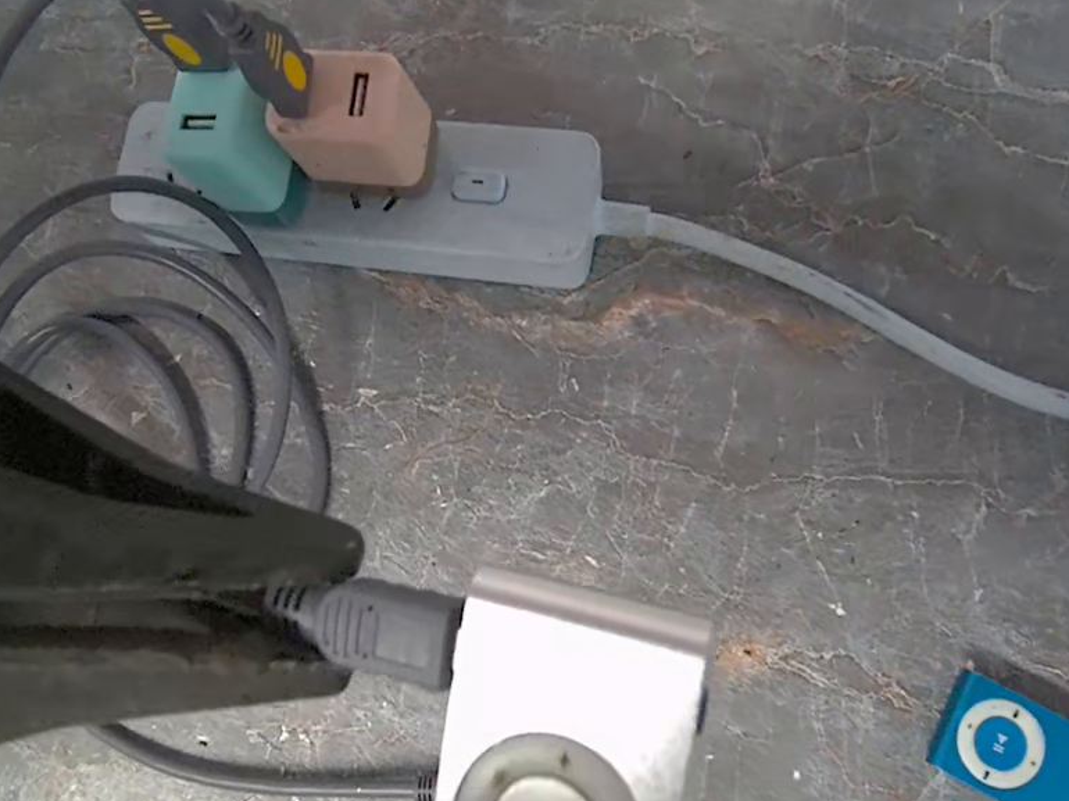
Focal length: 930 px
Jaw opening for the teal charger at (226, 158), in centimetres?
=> 3.2 centimetres
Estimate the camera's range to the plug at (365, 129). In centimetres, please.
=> 27.0 centimetres
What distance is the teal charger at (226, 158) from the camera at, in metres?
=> 0.279 metres
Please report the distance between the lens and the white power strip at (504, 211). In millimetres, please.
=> 306 millimetres
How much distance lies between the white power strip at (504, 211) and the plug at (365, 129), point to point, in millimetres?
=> 55 millimetres
